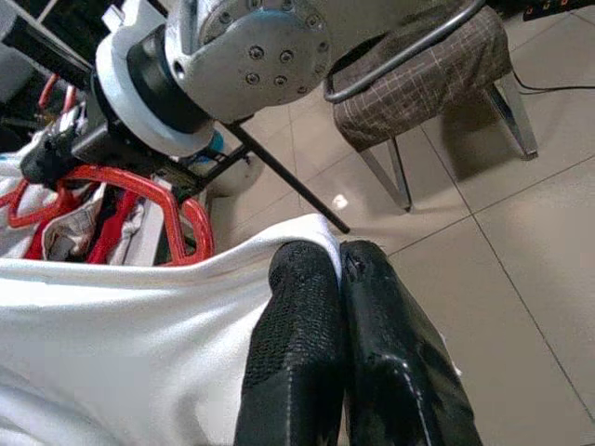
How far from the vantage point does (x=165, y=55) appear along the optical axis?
0.157 meters

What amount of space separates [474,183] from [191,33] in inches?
42.51

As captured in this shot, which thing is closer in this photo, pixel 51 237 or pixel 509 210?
pixel 51 237

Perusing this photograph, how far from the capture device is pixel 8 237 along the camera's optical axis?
1.732 ft

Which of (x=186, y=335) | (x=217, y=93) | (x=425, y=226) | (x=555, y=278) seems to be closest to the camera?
(x=186, y=335)

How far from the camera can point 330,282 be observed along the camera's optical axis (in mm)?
73

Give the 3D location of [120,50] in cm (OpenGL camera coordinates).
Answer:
(-8.0, 7.7, -16.4)

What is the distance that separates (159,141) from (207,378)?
11.1 centimetres

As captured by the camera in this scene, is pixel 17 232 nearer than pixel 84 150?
No

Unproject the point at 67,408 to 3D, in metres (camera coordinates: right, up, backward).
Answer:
(-0.114, -0.090, -0.182)

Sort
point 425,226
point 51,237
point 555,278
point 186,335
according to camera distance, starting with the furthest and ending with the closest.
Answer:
point 425,226 → point 555,278 → point 51,237 → point 186,335

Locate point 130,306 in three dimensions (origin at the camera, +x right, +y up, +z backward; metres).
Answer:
(-0.052, -0.025, -0.115)

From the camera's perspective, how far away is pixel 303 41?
14.4 centimetres

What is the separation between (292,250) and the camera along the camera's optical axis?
8.5 cm

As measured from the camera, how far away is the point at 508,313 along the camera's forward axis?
84.9 centimetres

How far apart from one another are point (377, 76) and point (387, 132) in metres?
0.137

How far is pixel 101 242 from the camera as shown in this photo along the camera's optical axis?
0.507m

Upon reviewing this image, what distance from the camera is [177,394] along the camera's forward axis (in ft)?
0.407

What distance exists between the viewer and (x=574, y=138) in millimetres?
967

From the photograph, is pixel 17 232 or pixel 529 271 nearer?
pixel 17 232

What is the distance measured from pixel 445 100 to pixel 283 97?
83.5 cm

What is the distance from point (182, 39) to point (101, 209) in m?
0.494

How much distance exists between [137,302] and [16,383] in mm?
125
